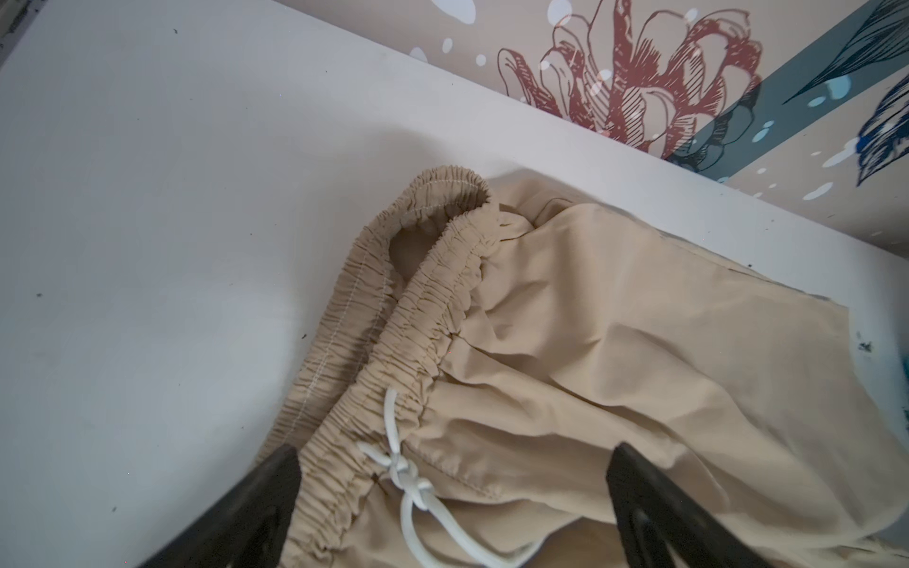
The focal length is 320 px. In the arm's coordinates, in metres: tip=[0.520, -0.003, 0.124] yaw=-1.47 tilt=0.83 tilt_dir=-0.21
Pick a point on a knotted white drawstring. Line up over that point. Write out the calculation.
Knotted white drawstring: pixel (418, 490)
Where the gripper would land: (401, 431)
Gap right in the picture ≈ 0.007 m
Gap up in the picture ≈ -0.023 m
Picture right, in the arm's axes = (cos(yaw), sin(yaw)) = (cos(-1.47), sin(-1.47)) = (0.101, -0.995)
Picture up, in the arm's axes = (-sin(yaw), cos(yaw)) = (0.995, 0.101)
Move = gap right · picture right + gap up · picture up = 0.007 · (0.101, -0.995) + (-0.023) · (0.995, 0.101) = (-0.022, -0.009) m
Target = tip + move = (0.520, -0.003) + (-0.022, -0.009) = (0.498, -0.012) m
Distance to move = √((-0.022)² + (-0.009)²) = 0.024 m
Lined up before the move (within 0.02 m)? 0.024 ≥ 0.02, so no
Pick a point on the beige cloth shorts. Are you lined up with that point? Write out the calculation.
Beige cloth shorts: pixel (556, 334)
Where the gripper would land: (401, 431)
Gap right in the picture ≈ 0.109 m
Gap up in the picture ≈ 0.053 m
Picture right, in the arm's axes = (cos(yaw), sin(yaw)) = (cos(-1.47), sin(-1.47)) = (0.101, -0.995)
Picture up, in the arm's axes = (-sin(yaw), cos(yaw)) = (0.995, 0.101)
Move = gap right · picture right + gap up · picture up = 0.109 · (0.101, -0.995) + 0.053 · (0.995, 0.101) = (0.064, -0.103) m
Target = tip + move = (0.520, -0.003) + (0.064, -0.103) = (0.584, -0.106) m
Distance to move = √(0.064² + (-0.103)²) = 0.121 m
Lined up (within 0.02 m)? 0.121 ≥ 0.02, so no
